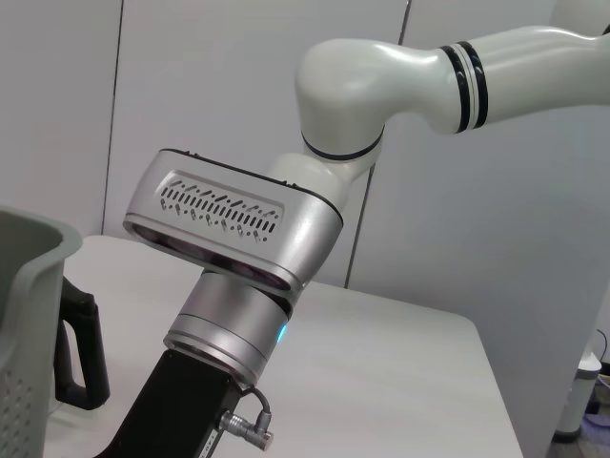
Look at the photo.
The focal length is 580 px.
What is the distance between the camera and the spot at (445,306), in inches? That's 34.4 inches.
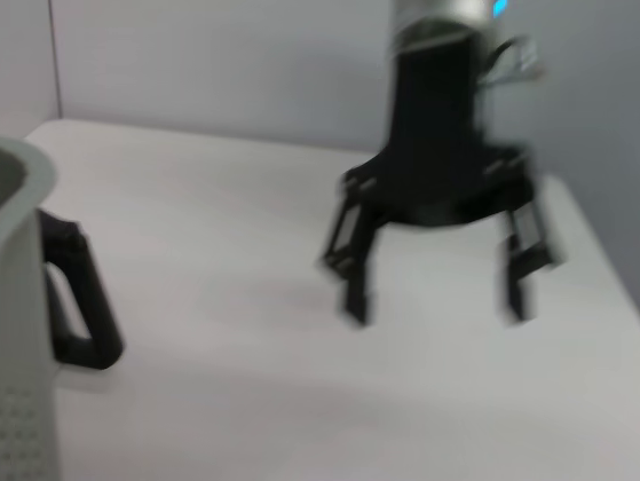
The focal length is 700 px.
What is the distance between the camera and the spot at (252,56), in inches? That's 30.4 inches.
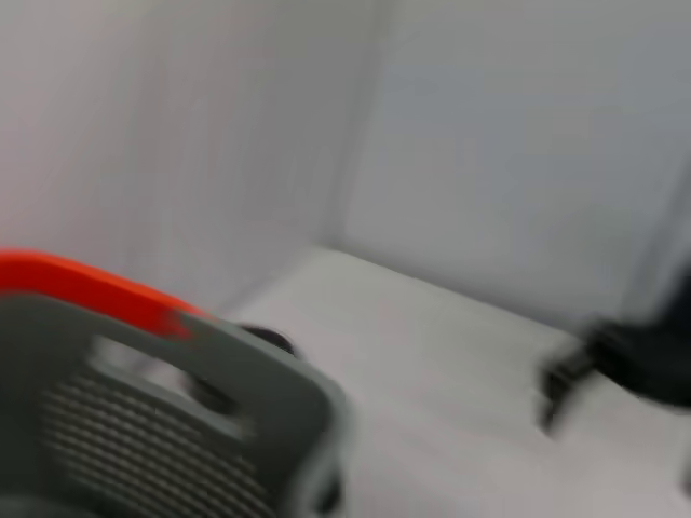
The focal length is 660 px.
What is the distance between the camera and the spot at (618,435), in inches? That's 25.1 inches.
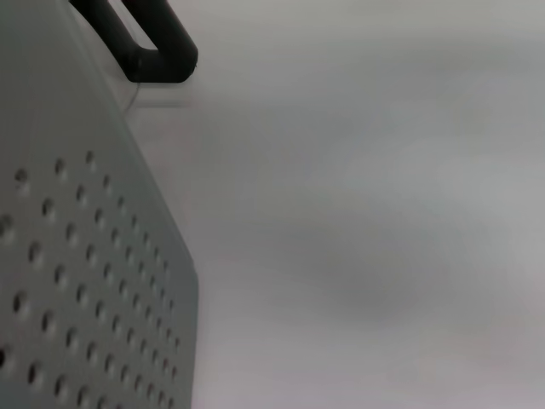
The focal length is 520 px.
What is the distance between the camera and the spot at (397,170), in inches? That's 9.9 inches.
